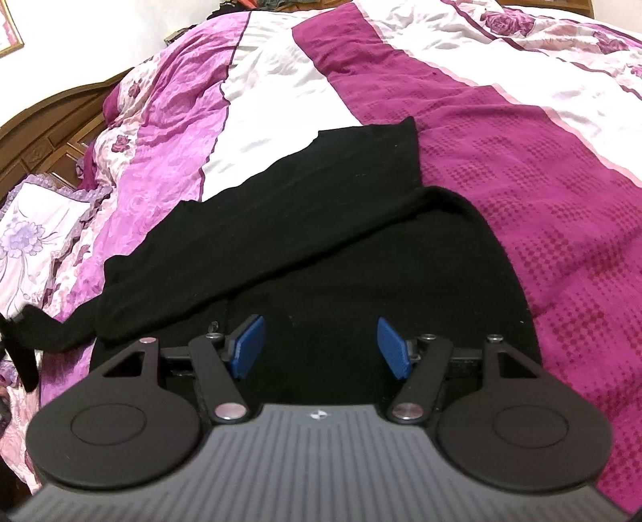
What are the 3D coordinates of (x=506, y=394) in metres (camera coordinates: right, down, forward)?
(0.044, 0.034, 0.055)

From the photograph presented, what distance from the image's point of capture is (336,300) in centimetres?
21.7

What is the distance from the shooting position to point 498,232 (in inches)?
7.69

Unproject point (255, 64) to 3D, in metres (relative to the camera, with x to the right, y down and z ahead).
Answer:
(-0.178, -0.519, 0.705)

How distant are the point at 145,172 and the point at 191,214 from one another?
1.768 feet

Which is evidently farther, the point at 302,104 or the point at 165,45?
the point at 165,45

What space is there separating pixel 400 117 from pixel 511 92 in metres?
0.16

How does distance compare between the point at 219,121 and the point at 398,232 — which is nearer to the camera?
the point at 398,232

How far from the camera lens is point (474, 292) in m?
0.17

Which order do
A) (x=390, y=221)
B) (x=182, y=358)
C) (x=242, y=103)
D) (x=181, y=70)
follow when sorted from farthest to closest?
(x=181, y=70) > (x=242, y=103) > (x=390, y=221) > (x=182, y=358)

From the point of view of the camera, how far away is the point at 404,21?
0.55m

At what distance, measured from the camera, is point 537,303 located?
0.488ft

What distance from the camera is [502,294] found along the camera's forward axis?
0.16 meters

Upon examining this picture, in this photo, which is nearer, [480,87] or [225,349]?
[225,349]

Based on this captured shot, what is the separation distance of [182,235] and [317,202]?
0.22 m

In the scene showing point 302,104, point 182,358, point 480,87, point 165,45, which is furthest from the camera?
point 165,45

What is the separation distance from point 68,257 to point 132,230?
418 millimetres

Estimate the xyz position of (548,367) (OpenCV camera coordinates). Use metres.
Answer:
(0.133, 0.067, 0.127)

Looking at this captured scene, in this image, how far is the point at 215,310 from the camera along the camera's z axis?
0.26 m

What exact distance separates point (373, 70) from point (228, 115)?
432 mm

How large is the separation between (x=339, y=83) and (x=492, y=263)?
0.49 meters

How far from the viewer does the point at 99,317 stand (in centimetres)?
30.0

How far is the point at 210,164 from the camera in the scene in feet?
1.73
